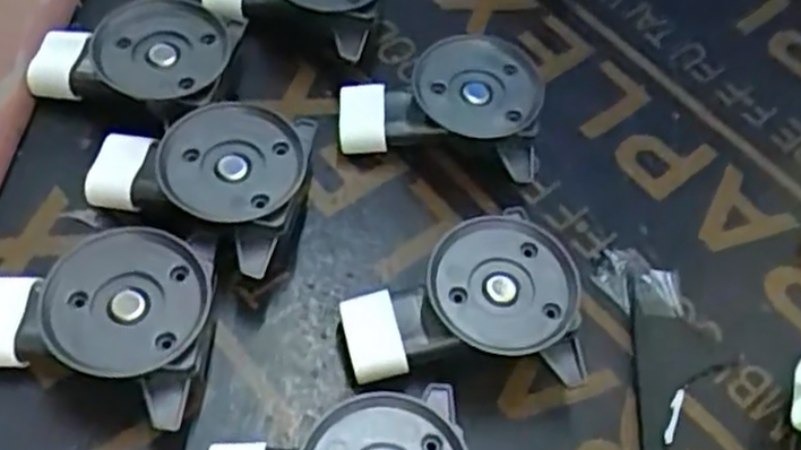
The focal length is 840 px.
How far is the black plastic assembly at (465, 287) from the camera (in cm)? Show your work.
Edge pixels: (341, 301), (580, 300)
Real span ≈ 7.0 cm
Span in pixels = √((580 − 341)² + (301 − 300)²) = 239 px
Distance = focal length × real span ÷ span in pixels = 840 × 7.0 ÷ 239 = 24.6 cm
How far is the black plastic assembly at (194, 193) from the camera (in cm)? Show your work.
Edge pixels: (98, 151), (299, 203)
Real span ≈ 6.4 cm
Span in pixels = √((299 − 98)² + (203 − 151)²) = 208 px
Distance = focal length × real span ÷ span in pixels = 840 × 6.4 ÷ 208 = 25.8 cm
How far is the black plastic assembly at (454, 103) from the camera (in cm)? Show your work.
Edge pixels: (339, 103), (543, 103)
Real span ≈ 6.9 cm
Span in pixels = 543 − 339 = 204 px
Distance = focal length × real span ÷ span in pixels = 840 × 6.9 ÷ 204 = 28.4 cm
